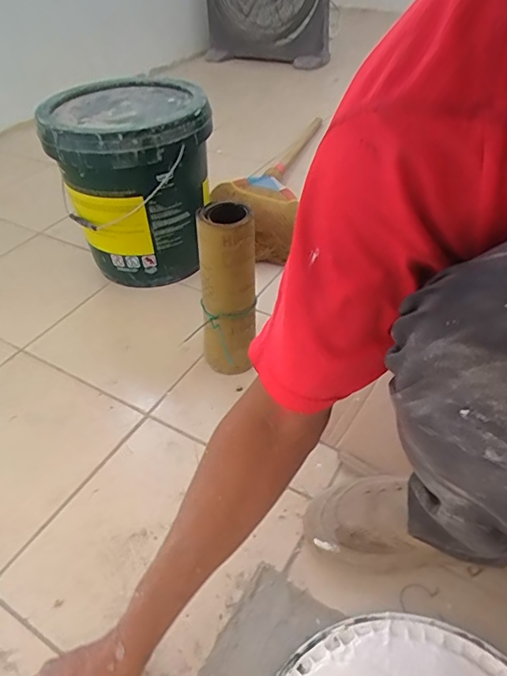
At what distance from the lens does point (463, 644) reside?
49.0 centimetres

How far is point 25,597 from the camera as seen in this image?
22.03 inches

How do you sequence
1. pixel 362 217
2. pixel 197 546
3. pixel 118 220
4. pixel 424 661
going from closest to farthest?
pixel 362 217, pixel 197 546, pixel 424 661, pixel 118 220

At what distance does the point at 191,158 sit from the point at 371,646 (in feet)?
2.502

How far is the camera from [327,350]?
0.347 m

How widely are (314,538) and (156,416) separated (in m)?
0.315

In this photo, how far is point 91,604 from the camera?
553mm

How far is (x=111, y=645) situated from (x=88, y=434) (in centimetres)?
36.5

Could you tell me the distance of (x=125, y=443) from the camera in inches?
28.42

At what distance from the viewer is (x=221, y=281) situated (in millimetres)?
666

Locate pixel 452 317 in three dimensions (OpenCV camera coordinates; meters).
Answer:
(0.084, -0.009, 0.200)

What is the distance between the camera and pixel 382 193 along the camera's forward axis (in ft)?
0.848

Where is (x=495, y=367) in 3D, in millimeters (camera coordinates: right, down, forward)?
(94, 12, 185)

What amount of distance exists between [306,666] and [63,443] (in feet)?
1.486

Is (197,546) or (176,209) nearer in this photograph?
(197,546)

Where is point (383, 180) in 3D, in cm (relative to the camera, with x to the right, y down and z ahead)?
(7.0, -8.4, 25.4)

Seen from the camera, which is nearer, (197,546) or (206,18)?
(197,546)

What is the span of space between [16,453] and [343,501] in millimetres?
486

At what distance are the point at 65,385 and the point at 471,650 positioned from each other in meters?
0.677

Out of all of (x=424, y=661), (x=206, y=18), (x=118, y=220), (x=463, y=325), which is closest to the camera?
(x=463, y=325)

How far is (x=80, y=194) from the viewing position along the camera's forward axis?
0.876m

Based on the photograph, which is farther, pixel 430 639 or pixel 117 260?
pixel 117 260

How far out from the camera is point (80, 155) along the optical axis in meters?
0.776
